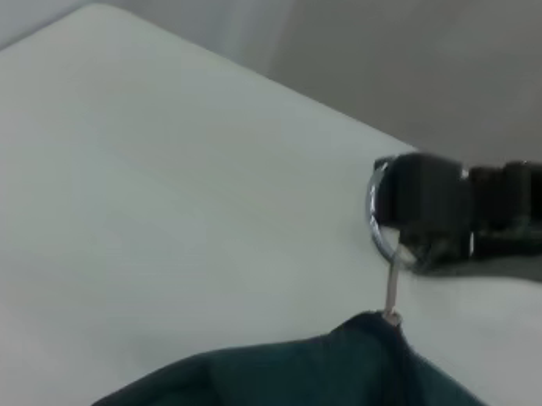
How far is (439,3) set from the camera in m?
1.347

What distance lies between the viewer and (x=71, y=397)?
42.1 centimetres

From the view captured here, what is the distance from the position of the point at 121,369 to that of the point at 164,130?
0.235 m

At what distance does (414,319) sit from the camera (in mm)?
569

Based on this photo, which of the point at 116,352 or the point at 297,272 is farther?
the point at 297,272

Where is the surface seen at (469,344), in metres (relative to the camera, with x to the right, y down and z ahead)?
(0.115, 0.083, 0.568)

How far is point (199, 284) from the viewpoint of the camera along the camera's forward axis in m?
0.522

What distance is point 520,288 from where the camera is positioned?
2.099ft

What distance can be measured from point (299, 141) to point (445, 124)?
2.519 ft

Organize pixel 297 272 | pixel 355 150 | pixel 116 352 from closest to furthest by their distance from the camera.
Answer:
1. pixel 116 352
2. pixel 297 272
3. pixel 355 150

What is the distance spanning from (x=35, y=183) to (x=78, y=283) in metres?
0.086

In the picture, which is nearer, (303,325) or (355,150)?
(303,325)

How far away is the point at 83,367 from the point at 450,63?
1036mm

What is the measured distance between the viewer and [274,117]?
0.716 m

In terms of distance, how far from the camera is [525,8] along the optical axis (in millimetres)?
1319

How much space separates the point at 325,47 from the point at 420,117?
0.175 meters

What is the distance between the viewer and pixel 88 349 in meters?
0.450

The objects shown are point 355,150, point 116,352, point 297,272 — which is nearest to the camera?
point 116,352

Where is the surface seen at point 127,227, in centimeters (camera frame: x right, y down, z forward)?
(-8.2, 1.4, 54.0)

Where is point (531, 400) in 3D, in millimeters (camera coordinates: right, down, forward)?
(145, 110, 545)

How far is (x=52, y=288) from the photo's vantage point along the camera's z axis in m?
0.475

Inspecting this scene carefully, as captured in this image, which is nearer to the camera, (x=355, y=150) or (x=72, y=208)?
(x=72, y=208)

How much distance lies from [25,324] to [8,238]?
2.56 inches
